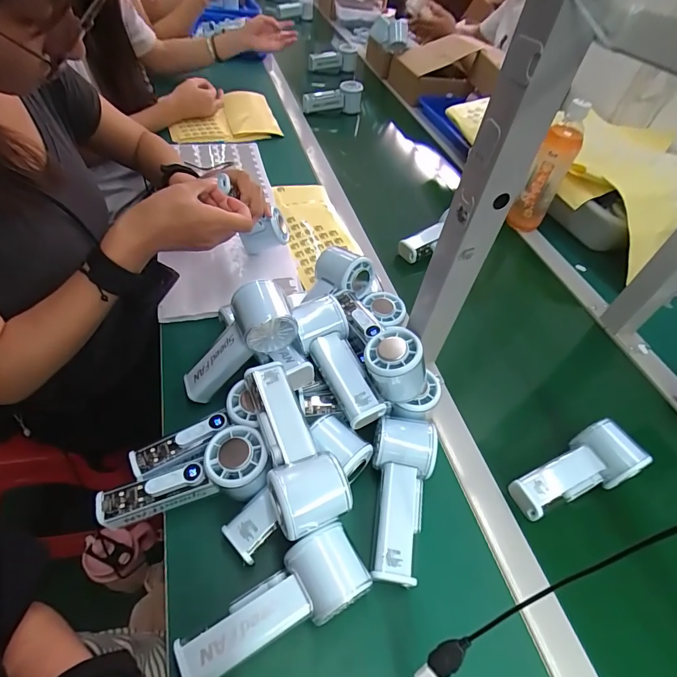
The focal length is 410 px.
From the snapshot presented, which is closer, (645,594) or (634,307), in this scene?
(634,307)

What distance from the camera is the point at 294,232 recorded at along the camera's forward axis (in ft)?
2.301

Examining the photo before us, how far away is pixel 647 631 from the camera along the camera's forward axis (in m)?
0.668

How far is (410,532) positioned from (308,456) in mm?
119

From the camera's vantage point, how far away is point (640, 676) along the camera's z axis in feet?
2.142

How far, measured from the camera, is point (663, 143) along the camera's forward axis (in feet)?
2.802

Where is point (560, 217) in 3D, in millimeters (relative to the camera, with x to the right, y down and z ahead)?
(420, -229, 786)

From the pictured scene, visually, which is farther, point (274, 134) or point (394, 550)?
point (274, 134)

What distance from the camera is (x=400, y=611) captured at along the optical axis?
14.21 inches

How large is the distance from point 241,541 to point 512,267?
828mm

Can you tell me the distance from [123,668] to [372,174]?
1129 mm

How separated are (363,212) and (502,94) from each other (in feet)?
3.096

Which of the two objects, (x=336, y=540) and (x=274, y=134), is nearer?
(x=336, y=540)

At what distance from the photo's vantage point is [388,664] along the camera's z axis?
331mm

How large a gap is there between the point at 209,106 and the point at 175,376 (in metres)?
0.702

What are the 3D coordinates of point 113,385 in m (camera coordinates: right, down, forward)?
(-0.329, 0.069, 0.607)

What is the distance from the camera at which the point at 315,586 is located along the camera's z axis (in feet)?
1.077

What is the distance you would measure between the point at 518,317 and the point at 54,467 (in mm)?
1072

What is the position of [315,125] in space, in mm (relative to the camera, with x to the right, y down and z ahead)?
(-61, -576, 1122)

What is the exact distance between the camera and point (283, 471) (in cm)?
35.0

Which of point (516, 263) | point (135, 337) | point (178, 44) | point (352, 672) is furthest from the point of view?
point (178, 44)

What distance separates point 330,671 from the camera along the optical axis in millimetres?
323

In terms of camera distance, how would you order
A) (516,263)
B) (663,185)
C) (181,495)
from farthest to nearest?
(516,263)
(663,185)
(181,495)
